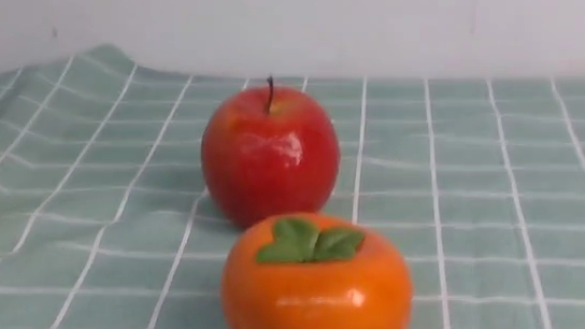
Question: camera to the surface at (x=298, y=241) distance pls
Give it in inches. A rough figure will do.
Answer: approximately 17 inches

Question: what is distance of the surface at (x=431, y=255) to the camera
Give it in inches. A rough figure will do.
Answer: approximately 21 inches

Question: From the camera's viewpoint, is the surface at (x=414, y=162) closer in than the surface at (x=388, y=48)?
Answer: yes

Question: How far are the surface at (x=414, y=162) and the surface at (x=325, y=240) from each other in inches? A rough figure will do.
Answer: approximately 9 inches

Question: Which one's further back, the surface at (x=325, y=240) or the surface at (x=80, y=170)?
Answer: the surface at (x=80, y=170)

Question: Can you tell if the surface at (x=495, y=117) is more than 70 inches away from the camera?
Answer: no

